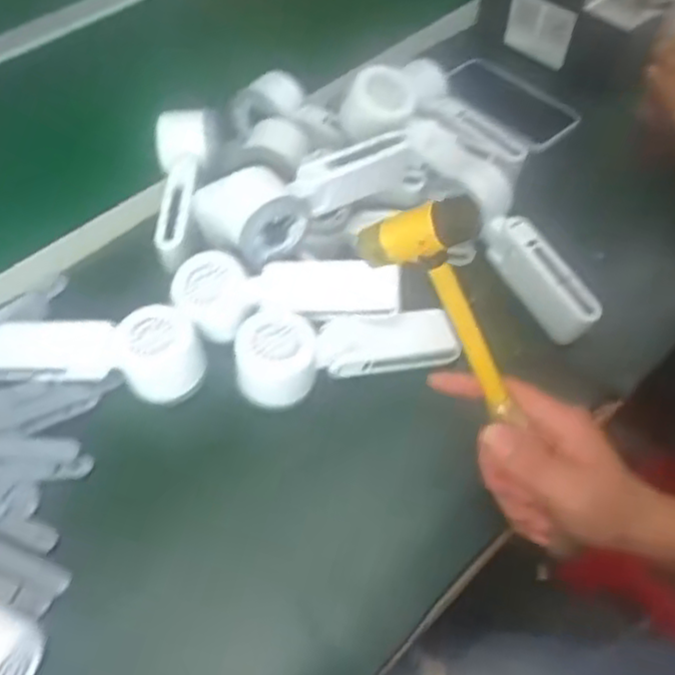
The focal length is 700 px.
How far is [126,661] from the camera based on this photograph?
0.431m

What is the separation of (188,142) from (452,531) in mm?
410

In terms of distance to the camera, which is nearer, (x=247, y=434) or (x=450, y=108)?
(x=247, y=434)

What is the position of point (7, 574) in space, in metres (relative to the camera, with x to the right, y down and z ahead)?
(-0.209, 0.150, 0.444)

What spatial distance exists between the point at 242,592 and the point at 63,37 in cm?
75.1

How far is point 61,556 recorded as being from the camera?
0.452m

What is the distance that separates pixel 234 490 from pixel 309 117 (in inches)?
13.97

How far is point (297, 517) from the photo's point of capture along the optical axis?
0.502 m

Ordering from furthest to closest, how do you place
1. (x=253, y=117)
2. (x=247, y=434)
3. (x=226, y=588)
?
(x=253, y=117) → (x=247, y=434) → (x=226, y=588)

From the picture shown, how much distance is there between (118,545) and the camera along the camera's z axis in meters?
0.465

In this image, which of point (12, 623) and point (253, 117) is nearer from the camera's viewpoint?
point (12, 623)

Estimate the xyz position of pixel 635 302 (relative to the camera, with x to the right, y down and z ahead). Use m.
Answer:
(0.245, -0.028, 0.574)

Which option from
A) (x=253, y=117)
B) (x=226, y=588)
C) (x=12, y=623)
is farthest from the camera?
(x=253, y=117)

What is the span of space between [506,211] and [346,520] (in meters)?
0.276

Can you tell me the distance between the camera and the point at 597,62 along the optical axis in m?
0.725

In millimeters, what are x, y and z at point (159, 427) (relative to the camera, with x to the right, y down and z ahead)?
(-130, 65, 510)

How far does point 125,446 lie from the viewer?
0.499m

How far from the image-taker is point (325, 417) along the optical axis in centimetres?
52.2

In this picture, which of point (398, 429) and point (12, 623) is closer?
point (12, 623)

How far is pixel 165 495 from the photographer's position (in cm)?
49.0

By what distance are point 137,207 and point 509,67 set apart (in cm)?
43.5

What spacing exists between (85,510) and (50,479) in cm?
3.3

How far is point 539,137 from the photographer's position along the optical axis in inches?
28.30
